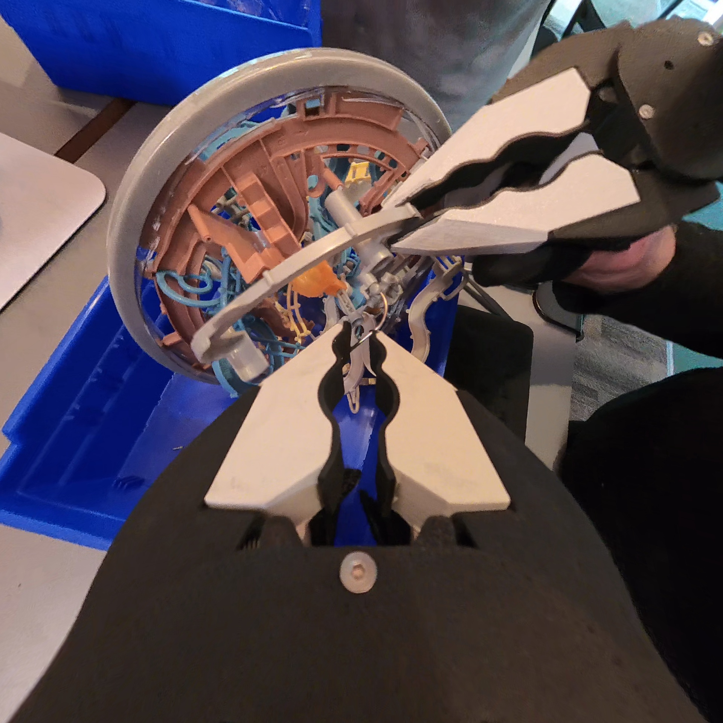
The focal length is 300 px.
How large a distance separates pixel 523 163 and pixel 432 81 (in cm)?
43.4

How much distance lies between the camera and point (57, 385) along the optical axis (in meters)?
0.160

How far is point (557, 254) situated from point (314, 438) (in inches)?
5.62

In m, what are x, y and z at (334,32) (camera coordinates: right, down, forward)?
(-0.035, -0.434, 0.401)

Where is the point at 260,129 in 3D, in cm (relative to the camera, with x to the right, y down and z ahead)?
(-3.9, -8.9, 11.6)

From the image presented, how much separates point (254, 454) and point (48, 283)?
1.071 feet

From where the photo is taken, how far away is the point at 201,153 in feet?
0.376

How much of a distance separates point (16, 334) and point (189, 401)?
0.148 m

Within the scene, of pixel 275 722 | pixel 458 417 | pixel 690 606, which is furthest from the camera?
pixel 690 606

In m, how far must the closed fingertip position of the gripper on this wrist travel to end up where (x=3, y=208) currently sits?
0.366

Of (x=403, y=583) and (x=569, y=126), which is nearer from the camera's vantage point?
(x=403, y=583)

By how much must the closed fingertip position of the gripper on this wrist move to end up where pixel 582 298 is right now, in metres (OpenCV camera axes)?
(0.168, -0.032, 0.079)

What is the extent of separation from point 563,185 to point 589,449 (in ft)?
0.880

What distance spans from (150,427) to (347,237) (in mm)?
234

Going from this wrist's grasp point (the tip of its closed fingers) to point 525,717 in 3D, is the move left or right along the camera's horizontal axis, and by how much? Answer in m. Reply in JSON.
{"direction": "right", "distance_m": 0.020}

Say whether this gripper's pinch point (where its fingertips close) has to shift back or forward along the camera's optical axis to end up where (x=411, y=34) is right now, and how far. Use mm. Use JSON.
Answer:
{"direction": "forward", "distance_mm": 230}

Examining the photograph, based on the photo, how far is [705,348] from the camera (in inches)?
9.94

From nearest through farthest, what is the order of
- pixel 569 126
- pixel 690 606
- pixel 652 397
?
pixel 569 126
pixel 690 606
pixel 652 397

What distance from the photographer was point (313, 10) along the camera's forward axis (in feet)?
1.182

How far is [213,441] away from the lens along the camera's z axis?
0.253 ft

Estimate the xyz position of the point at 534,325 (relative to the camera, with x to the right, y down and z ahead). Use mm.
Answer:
(207, -43, 363)

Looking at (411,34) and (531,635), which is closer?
(531,635)

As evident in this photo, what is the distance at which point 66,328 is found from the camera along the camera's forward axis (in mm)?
257

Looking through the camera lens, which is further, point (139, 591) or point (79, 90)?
point (79, 90)

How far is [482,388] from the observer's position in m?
0.298

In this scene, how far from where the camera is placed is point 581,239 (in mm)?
125

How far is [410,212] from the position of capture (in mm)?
127
